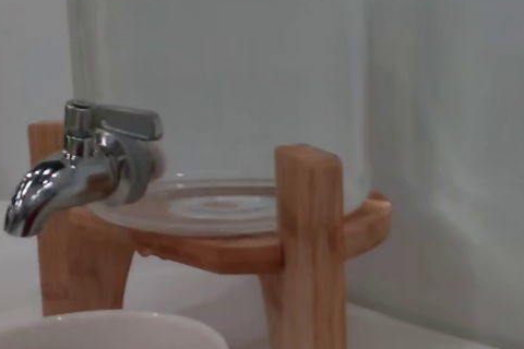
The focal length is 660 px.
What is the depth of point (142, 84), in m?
0.291
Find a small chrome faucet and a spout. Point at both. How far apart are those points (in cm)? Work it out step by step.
Small chrome faucet: at (106, 163), depth ≈ 28.7 cm
Spout: at (64, 181), depth ≈ 27.6 cm
Gap in the image plane ≈ 1.7 cm
Depth gap = 28.7 - 27.6 = 1.1 cm
Straight-line distance = sqrt(gap in the image plane^2 + depth gap^2) = sqrt(1.7^2 + 1.1^2) = 2.0 cm
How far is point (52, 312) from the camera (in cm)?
38.8
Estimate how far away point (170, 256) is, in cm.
29.8
